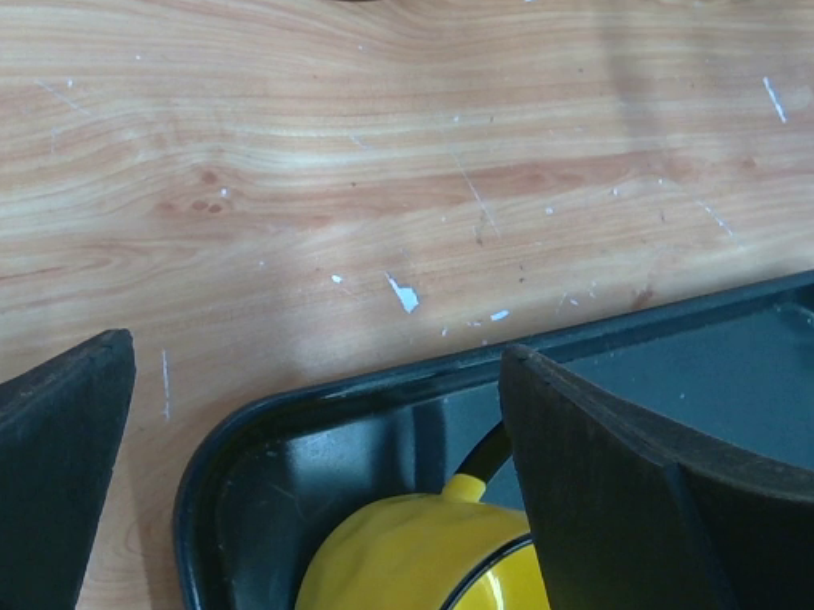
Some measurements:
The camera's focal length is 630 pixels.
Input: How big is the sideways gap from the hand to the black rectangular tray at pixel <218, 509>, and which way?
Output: 3 cm to the left
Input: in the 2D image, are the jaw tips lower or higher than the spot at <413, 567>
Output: higher
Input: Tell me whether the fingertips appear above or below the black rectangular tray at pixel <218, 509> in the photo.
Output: above
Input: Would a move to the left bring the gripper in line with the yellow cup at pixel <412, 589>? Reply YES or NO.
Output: NO
